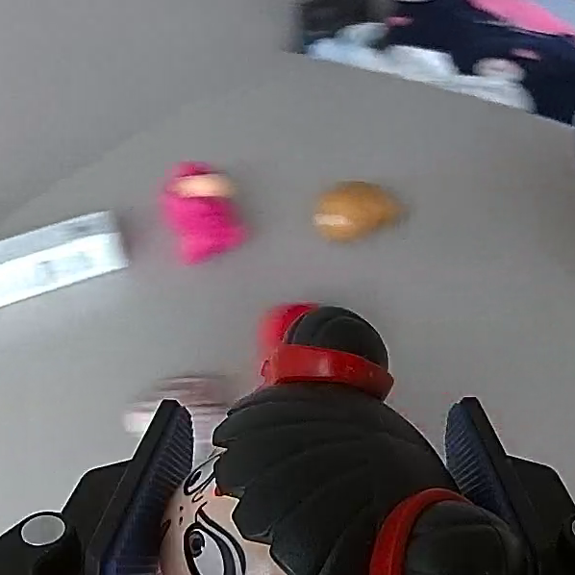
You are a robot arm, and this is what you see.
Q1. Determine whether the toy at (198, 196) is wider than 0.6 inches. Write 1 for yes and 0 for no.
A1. 1

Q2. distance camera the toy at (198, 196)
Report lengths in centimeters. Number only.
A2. 34.3

